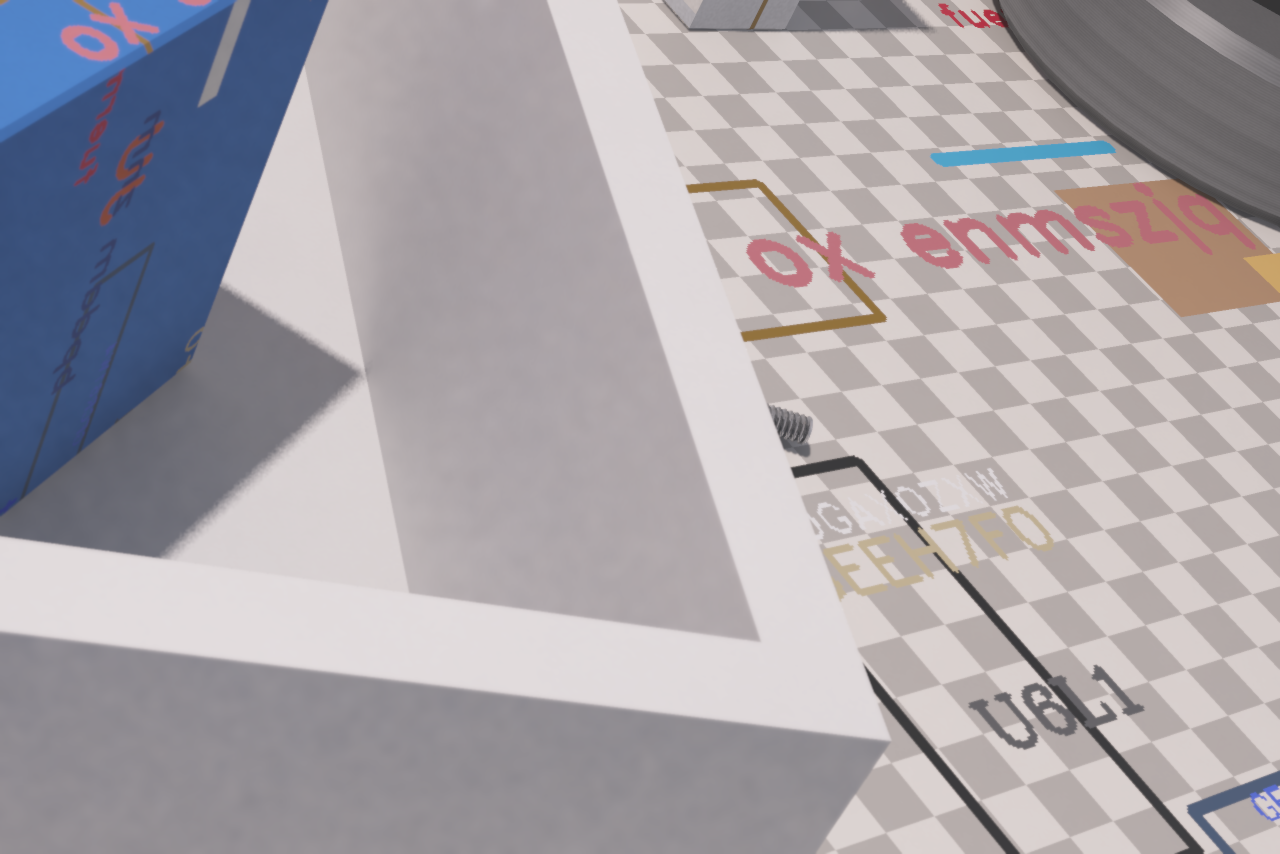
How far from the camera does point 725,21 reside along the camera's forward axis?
51.1cm

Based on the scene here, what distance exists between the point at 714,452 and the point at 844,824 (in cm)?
9.7

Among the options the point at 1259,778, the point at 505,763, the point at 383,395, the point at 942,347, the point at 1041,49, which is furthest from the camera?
the point at 1041,49

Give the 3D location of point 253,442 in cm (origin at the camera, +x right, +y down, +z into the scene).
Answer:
(-5.5, 0.2, 35.2)

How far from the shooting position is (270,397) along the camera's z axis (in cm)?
36.1

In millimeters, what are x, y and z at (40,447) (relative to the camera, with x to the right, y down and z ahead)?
(-77, 3, 318)

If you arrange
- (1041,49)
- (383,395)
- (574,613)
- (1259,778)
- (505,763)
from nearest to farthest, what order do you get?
(505,763)
(574,613)
(383,395)
(1259,778)
(1041,49)

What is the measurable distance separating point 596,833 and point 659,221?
0.09 m

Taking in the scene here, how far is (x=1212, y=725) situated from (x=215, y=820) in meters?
0.21

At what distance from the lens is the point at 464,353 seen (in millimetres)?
336

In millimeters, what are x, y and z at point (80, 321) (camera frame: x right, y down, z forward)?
(-69, -13, 305)

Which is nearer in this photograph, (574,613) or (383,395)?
(574,613)

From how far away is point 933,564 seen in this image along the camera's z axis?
40.1 centimetres

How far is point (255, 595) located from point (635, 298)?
79mm

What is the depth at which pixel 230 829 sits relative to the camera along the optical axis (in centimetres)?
23.0

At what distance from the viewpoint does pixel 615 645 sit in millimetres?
236

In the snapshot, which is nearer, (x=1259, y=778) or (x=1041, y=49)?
(x=1259, y=778)

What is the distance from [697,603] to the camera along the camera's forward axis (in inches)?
10.22

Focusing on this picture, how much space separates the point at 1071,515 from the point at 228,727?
0.23 meters

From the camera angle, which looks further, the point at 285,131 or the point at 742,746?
the point at 285,131

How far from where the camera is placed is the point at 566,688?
0.751ft

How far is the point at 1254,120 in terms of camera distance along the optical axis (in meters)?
0.53

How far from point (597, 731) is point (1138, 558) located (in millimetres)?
214
